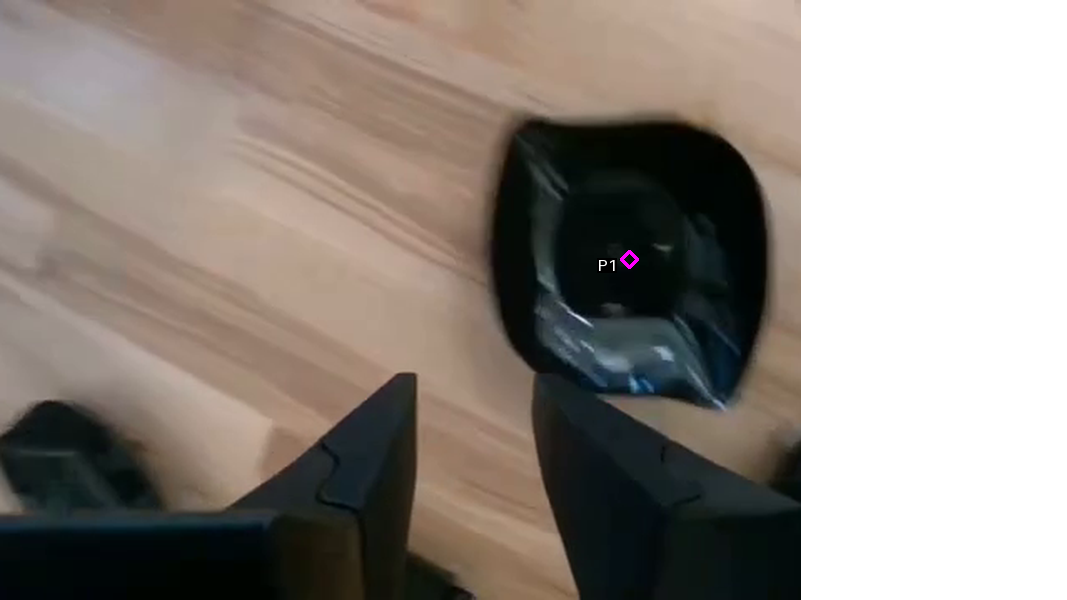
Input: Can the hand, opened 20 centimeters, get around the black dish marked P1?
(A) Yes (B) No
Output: (A) Yes
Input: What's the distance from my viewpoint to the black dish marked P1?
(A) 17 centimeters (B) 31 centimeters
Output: (A) 17 centimeters
